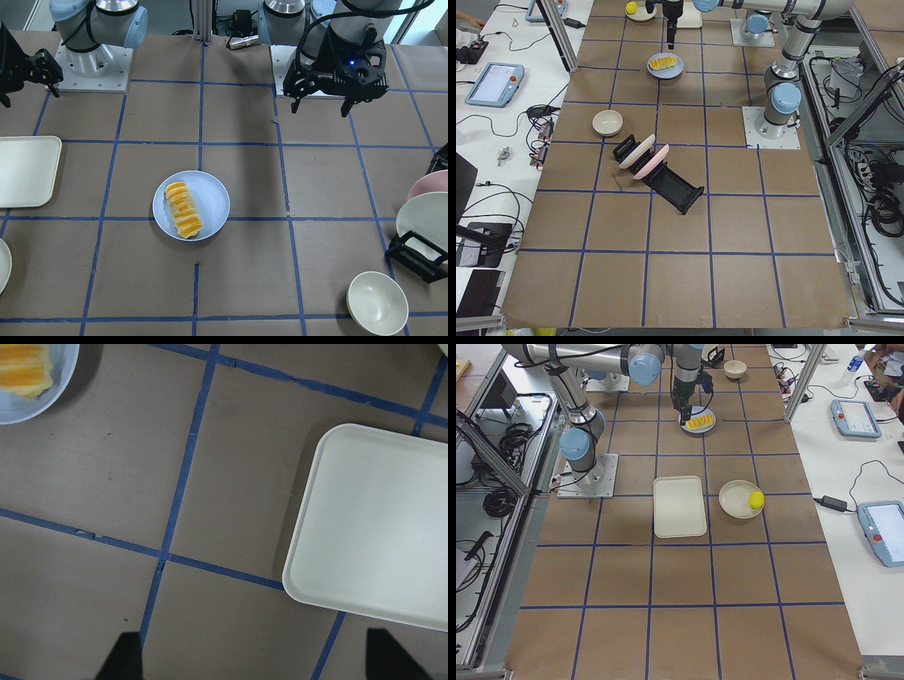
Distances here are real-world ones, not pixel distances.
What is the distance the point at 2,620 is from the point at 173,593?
0.24 metres

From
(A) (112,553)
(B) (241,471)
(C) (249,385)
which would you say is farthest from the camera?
(A) (112,553)

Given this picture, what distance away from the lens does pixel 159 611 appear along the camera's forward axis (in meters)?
0.48

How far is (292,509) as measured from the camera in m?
0.44

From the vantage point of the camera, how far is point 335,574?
45.6 centimetres

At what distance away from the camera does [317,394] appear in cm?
40.0

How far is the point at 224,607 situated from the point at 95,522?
19.5cm

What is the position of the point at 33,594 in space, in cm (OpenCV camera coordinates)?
(-24.8, 10.7, 48.3)

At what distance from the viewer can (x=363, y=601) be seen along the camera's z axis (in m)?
0.47

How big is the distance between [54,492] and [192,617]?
0.761 ft

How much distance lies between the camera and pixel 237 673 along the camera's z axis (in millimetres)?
505

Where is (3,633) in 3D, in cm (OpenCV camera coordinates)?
(-29.8, 16.6, 50.3)

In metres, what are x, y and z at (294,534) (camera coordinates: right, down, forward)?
(0.083, 0.027, 0.438)

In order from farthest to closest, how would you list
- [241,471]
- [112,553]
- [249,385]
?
[112,553]
[241,471]
[249,385]

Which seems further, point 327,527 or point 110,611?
point 110,611

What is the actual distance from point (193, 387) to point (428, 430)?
0.26 metres

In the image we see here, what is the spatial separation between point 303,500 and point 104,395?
0.835 feet

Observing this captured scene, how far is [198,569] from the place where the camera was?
46.4 cm

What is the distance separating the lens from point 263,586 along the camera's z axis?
46.7 centimetres

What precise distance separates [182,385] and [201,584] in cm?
24.1

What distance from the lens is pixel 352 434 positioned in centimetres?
40.8

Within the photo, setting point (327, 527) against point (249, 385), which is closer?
point (249, 385)

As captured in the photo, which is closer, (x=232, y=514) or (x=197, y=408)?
(x=197, y=408)
